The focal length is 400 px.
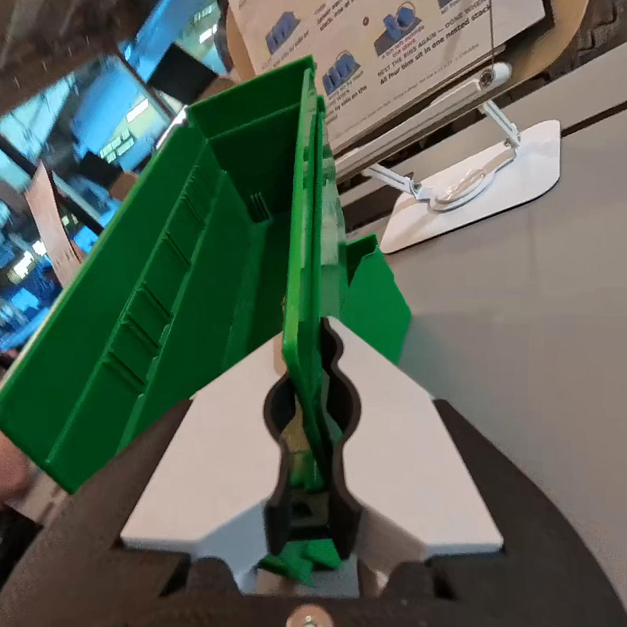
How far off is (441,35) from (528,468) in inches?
14.55

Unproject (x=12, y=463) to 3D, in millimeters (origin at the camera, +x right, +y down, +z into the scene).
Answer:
(-669, 336, 842)

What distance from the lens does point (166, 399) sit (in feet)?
0.649

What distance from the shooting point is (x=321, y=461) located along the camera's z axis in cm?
12.1

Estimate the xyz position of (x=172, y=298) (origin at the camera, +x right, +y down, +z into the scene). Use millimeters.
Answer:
(-83, -7, 234)

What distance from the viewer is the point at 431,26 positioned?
382 millimetres

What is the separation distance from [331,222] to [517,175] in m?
0.364

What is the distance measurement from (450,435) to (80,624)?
0.232 ft

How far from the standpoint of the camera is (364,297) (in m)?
0.355

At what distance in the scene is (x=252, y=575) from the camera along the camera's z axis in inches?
12.37

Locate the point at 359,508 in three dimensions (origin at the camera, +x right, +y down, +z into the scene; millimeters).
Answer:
(8, 35, 66)

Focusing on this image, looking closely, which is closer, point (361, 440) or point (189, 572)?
point (189, 572)

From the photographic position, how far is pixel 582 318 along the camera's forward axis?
30.1 cm

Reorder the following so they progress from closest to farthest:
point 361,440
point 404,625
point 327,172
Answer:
point 404,625 → point 361,440 → point 327,172

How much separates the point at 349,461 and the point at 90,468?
0.125m

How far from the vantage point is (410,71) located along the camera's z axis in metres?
0.403

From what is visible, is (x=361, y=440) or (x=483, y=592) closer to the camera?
(x=483, y=592)

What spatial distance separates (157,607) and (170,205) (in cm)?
25.1

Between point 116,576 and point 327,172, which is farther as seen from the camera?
point 327,172

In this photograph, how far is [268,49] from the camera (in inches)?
19.17

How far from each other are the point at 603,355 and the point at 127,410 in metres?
0.300

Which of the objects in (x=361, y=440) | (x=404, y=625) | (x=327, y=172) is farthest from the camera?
(x=327, y=172)

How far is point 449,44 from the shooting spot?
14.93 inches
